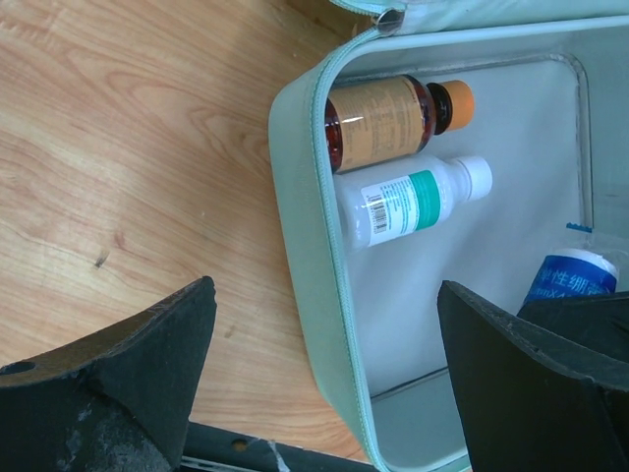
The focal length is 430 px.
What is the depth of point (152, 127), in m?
0.23
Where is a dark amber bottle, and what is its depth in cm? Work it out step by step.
Pixel: (387, 113)
Opposite edges: (391, 77), (406, 153)
Size in the image = sqrt((406 - 391)^2 + (153 - 77)^2) = 77 px
Actual size: about 4.0 cm
Depth = focal length * actual size / size in the image = 430 * 4.0 / 77 = 22.3 cm
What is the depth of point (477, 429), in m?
0.11
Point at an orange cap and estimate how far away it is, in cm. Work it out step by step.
Pixel: (459, 90)
Opposite edges: (456, 81), (461, 127)
Size in the image = sqrt((461 - 456)^2 + (127 - 81)^2) = 46 px
Actual size: about 2.6 cm
Depth = focal length * actual size / size in the image = 430 * 2.6 / 46 = 24.3 cm
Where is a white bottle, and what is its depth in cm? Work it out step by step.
Pixel: (399, 196)
Opposite edges: (405, 158), (423, 228)
Size in the image = sqrt((423 - 405)^2 + (228 - 158)^2) = 72 px
Actual size: about 4.0 cm
Depth = focal length * actual size / size in the image = 430 * 4.0 / 72 = 23.9 cm
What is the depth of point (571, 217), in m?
0.34
